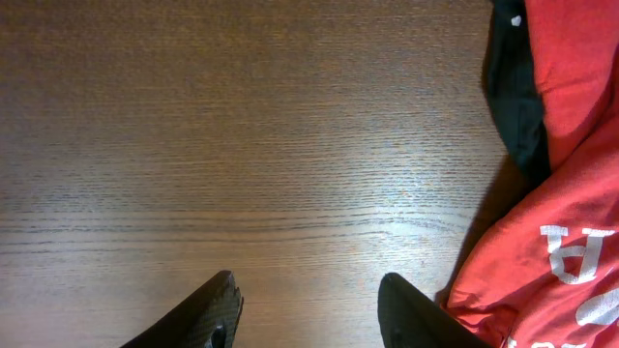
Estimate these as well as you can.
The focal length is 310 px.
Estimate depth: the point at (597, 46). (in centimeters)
15.2 cm
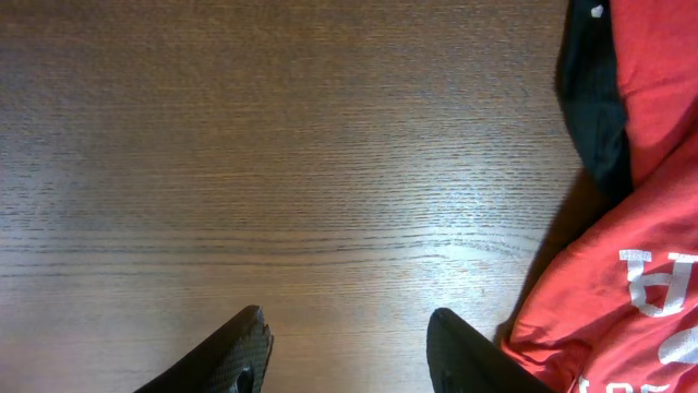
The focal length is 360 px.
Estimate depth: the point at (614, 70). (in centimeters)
15.7 cm
